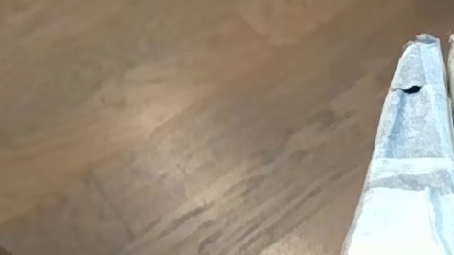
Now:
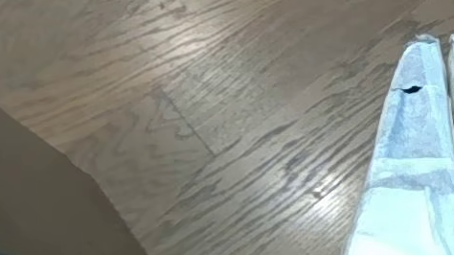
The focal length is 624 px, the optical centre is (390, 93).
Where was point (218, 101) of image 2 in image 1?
[143, 184]
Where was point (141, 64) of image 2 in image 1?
[77, 151]
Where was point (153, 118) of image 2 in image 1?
[80, 201]
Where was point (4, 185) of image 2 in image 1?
out of view
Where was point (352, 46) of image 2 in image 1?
[273, 135]
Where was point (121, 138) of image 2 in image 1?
[47, 220]
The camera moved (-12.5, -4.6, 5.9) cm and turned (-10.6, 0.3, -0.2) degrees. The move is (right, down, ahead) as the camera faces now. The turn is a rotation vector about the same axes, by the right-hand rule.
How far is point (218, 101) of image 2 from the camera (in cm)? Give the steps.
Match in image 1: (143, 184)
Lens distortion: small
With the camera's turn undone = (143, 184) rotated by (10.6, -0.3, 0.2) degrees = (141, 67)
Parallax in x = 141 - 218 = -77 px
Pixels from centre = 141 - 390 = -249 px
Depth = (focal length × move right - pixels from centre × move ahead) / parallax = (624 × (-12.5) - (-249) × 5.9) / (-77) = (-7800 - (-1469.1)) / (-77) = -6330.9 / (-77) = 82.2 cm
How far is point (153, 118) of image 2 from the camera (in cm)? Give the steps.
Match in image 1: (80, 201)
Lens distortion: small
With the camera's turn undone = (80, 201) rotated by (10.6, -0.3, 0.2) degrees = (80, 84)
Parallax in x = 80 - 153 = -73 px
Pixels from centre = 80 - 390 = -310 px
Depth = (focal length × move right - pixels from centre × move ahead) / parallax = (624 × (-12.5) - (-310) × 5.9) / (-73) = (-7800 - (-1829)) / (-73) = -5971 / (-73) = 81.8 cm
